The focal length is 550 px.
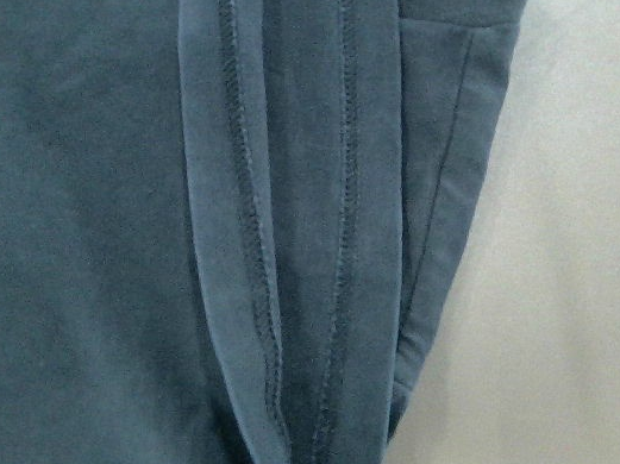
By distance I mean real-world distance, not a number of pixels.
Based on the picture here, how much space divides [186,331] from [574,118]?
0.154 meters

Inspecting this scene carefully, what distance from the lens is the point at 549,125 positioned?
0.649ft

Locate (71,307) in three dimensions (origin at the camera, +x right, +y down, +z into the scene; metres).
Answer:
(-0.077, 0.025, 0.177)

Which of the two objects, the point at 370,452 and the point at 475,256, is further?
the point at 475,256

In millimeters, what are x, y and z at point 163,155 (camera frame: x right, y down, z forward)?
(-50, -26, 186)

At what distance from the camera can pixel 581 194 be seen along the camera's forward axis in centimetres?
19.5

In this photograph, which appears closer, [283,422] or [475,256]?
[283,422]

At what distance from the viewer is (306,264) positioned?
181 mm

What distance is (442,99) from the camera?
0.189 meters

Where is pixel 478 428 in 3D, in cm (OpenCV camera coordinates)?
(5.6, 6.5, 18.5)

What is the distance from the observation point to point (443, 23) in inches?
7.55

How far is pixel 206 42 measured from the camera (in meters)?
0.185

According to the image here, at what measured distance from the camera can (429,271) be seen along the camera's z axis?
18.3 cm

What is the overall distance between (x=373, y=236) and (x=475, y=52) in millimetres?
72

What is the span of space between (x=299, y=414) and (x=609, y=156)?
139mm

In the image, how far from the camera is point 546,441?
18.4 cm

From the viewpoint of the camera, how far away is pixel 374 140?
18.7cm

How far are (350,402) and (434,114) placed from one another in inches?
3.90

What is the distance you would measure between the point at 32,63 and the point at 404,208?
140 millimetres

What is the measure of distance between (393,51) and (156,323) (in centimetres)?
12.2
